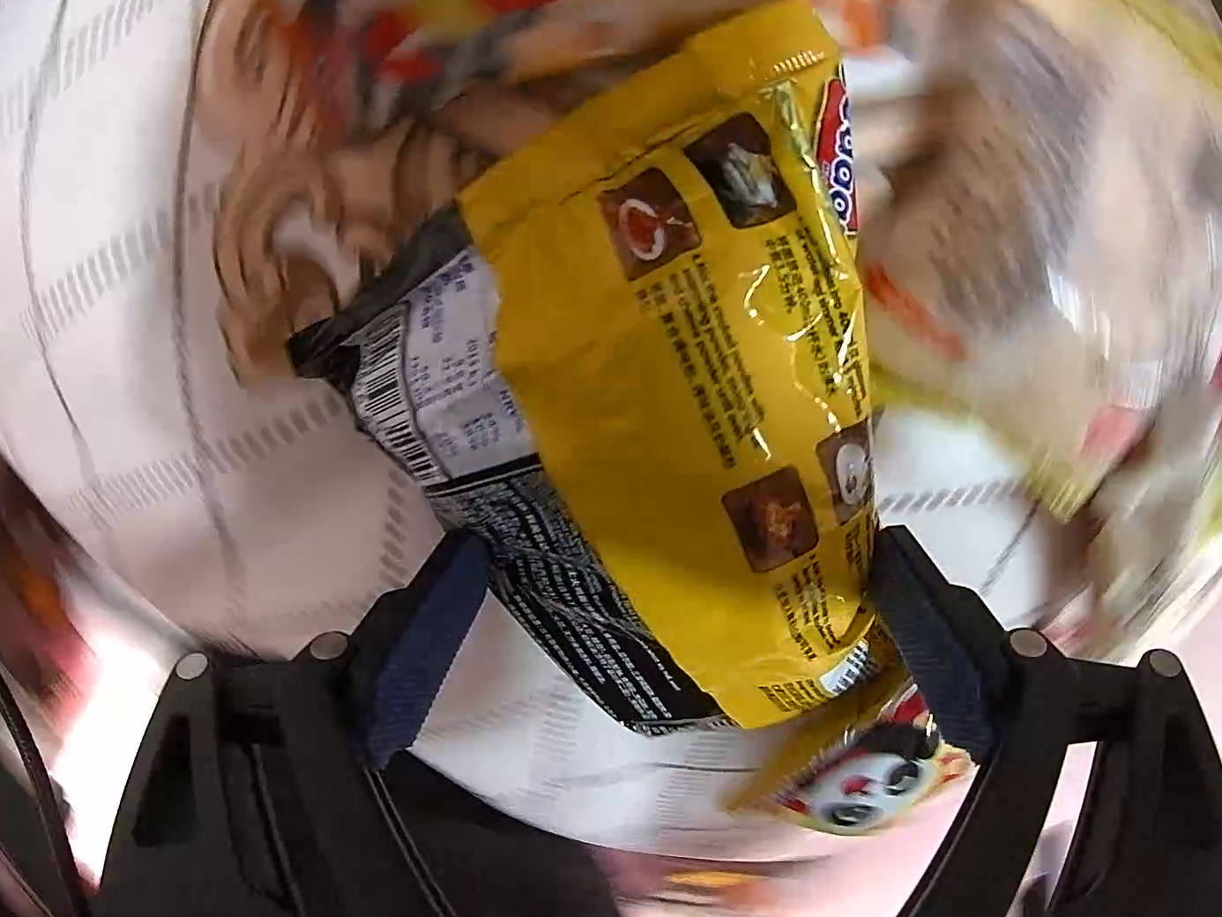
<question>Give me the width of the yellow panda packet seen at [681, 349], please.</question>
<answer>5.4 cm</answer>
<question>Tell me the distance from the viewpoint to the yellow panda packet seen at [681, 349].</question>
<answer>7.2 cm</answer>
